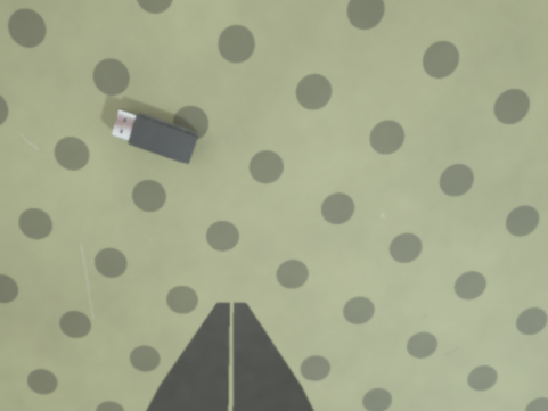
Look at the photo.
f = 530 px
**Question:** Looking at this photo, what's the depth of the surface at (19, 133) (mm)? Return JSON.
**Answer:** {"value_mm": 272}

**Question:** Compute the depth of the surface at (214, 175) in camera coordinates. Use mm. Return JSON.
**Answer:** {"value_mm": 289}

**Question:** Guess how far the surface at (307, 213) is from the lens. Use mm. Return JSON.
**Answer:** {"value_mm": 300}

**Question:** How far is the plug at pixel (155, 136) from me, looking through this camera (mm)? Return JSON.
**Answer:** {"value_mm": 269}

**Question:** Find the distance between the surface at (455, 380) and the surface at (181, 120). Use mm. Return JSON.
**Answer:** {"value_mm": 235}

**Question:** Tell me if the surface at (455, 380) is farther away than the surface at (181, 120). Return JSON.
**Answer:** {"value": true}

